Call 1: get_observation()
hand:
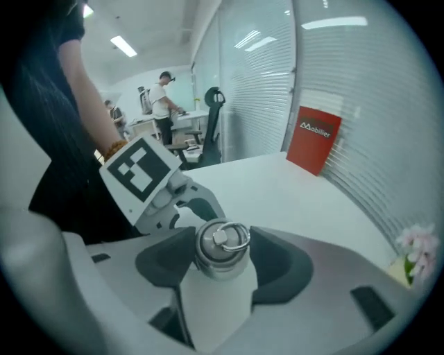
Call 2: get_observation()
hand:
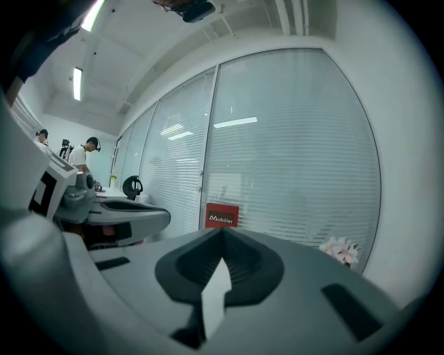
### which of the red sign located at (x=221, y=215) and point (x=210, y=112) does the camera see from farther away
point (x=210, y=112)

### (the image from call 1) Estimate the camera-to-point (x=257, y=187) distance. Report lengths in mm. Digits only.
342

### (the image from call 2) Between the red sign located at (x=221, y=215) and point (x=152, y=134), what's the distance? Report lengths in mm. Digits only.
1301

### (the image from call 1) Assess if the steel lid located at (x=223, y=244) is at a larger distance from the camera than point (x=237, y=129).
No

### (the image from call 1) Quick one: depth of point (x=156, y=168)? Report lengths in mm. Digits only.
110

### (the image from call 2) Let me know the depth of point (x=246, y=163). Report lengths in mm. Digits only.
568

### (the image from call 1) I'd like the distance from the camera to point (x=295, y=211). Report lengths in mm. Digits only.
259

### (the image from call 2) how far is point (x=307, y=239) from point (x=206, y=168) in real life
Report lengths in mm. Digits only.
698

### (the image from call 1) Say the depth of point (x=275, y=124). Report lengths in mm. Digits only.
558

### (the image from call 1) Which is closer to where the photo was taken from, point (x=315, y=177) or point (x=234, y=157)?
point (x=315, y=177)

